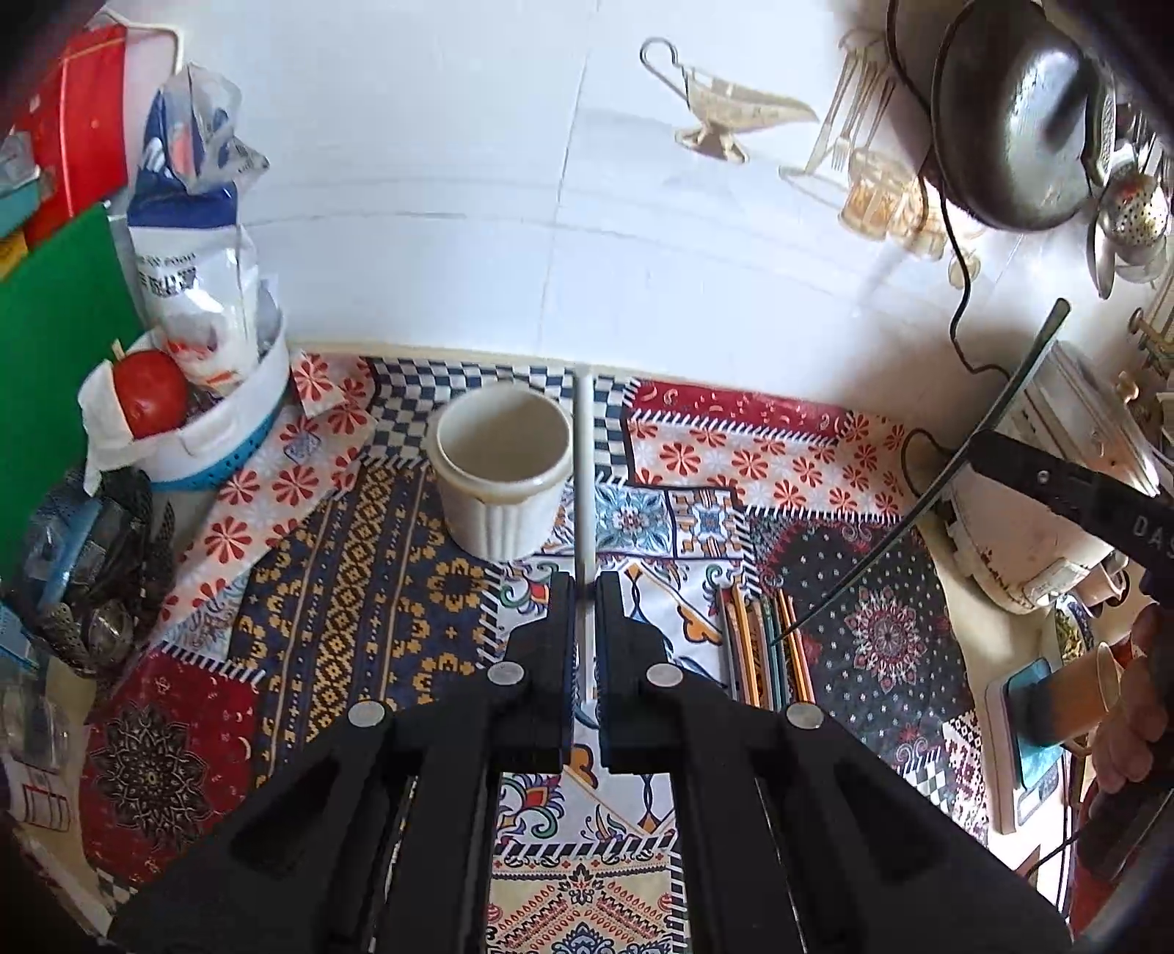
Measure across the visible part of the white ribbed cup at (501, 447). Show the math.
Physical size ~ 11.9 cm
Endpoints: (483, 386), (532, 553)
Apparent size = sqrt((532 - 483)**2 + (553 - 386)**2) = 174 px
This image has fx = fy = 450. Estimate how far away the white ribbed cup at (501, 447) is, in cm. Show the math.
Distance = focal length * physical size / apparent size = 450 * 11.9 / 174 = 30.8 cm
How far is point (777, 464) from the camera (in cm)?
42.9
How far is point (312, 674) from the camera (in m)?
0.230
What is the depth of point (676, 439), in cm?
42.4
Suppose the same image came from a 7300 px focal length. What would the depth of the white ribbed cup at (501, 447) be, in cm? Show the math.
Distance = focal length * physical size / apparent size = 7300 * 11.9 / 174 = 499.3 cm
